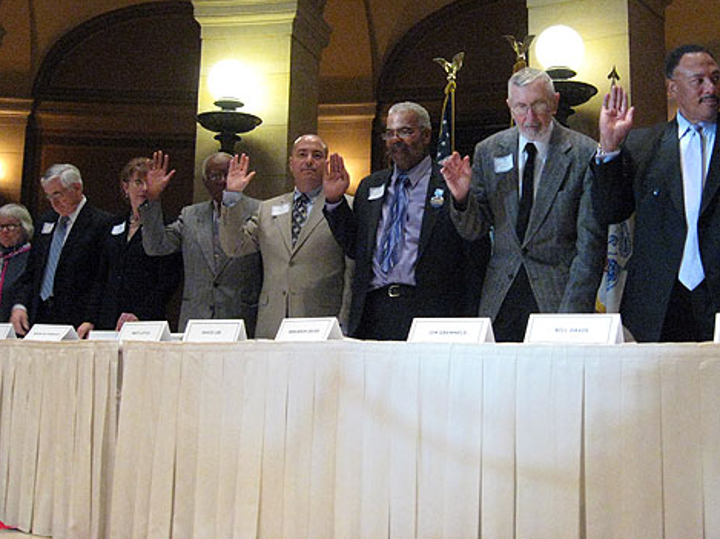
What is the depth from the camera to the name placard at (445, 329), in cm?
229.1
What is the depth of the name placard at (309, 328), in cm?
252.5
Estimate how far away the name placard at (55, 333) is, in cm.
308.8
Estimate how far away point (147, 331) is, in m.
2.86
